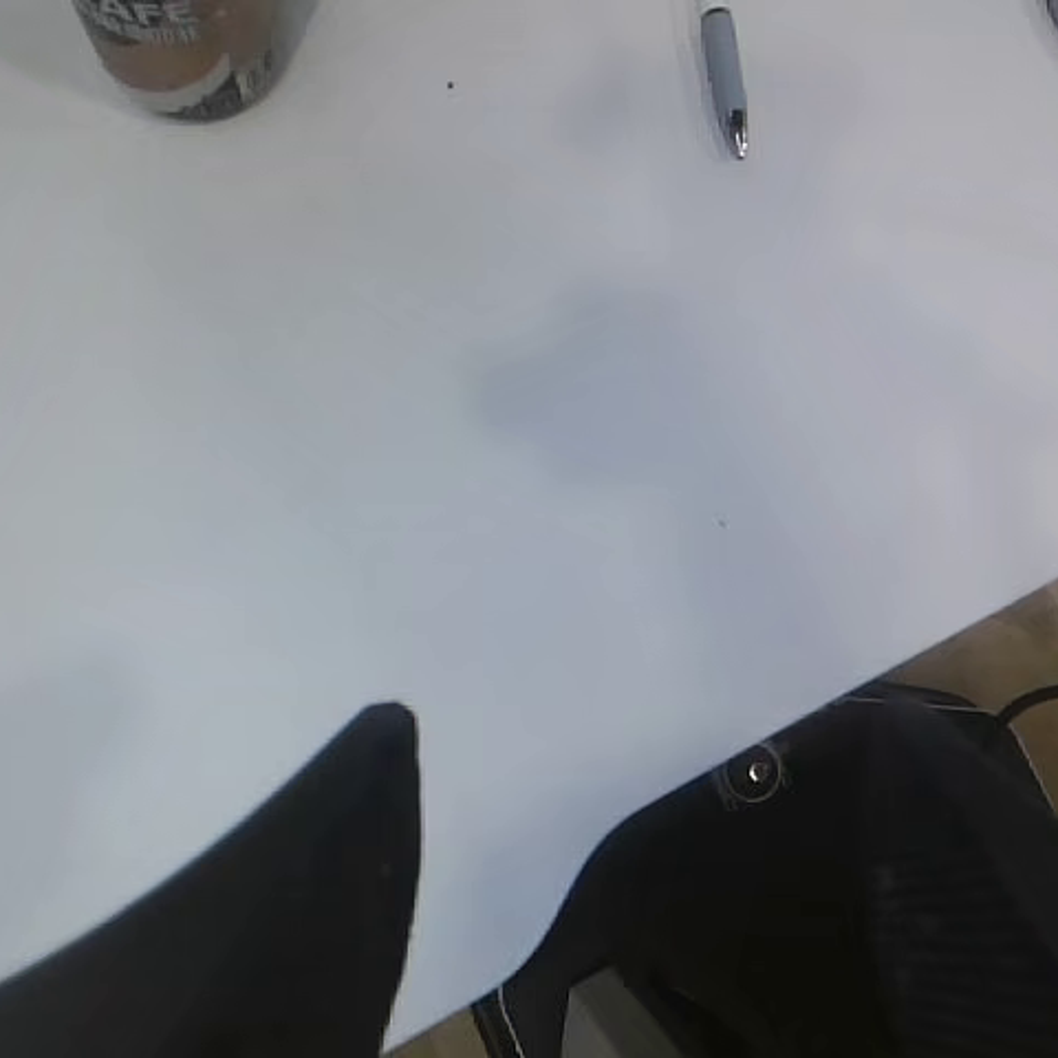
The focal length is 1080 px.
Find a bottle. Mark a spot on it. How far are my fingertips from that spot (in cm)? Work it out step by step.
Where the fingertips would meet: at (646, 777), depth ~ 12.0 cm
Bottle: at (195, 60), depth ~ 32.5 cm
Ahead = object depth - fingertip depth = 32.5 - 12.0 = 20.5 cm
Right of the fingertips ~ -13.0 cm
Down from the fingertips ~ -16.0 cm
Total distance = sqrt(ahead**2 + right**2 + down**2) = sqrt(20.5**2 + (-13.0)**2 + (-16.0)**2) = 29.1 cm
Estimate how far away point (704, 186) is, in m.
0.392
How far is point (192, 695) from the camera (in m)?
0.326
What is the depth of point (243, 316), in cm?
35.1
